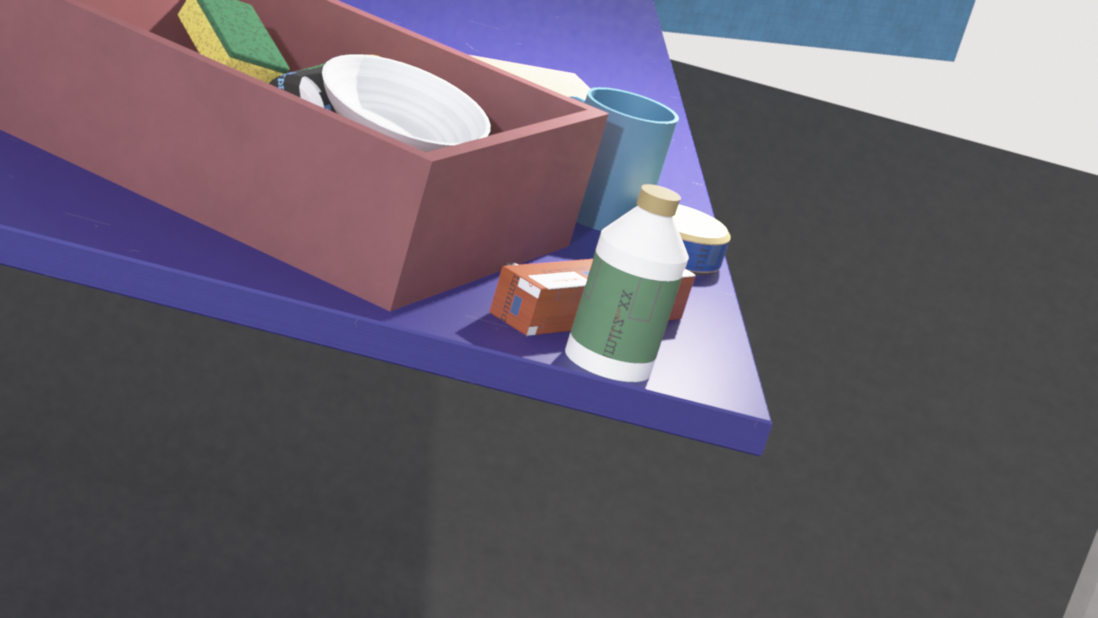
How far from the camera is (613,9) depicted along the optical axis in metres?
3.021

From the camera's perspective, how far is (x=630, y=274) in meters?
1.841

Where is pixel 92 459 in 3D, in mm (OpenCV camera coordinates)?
(-632, 209, 3495)

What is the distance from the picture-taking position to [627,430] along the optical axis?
415.2 centimetres

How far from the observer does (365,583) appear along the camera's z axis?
11.098 ft

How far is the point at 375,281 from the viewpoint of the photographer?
1.870 meters

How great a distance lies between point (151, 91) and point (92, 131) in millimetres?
67

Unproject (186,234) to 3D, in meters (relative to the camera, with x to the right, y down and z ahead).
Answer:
(-0.272, -0.056, 1.899)

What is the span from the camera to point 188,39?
2221 mm

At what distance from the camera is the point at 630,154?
2172 millimetres

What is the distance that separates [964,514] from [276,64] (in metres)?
2.451

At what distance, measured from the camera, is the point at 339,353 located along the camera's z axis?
13.493ft

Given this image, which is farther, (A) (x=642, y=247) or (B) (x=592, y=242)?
(B) (x=592, y=242)

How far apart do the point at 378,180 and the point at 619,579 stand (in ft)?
6.039

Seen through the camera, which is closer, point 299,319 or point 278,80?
point 299,319

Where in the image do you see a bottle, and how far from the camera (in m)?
(630, 290), 1.844 m

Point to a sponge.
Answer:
(233, 37)

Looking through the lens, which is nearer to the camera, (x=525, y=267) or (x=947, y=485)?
(x=525, y=267)

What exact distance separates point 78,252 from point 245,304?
125 mm
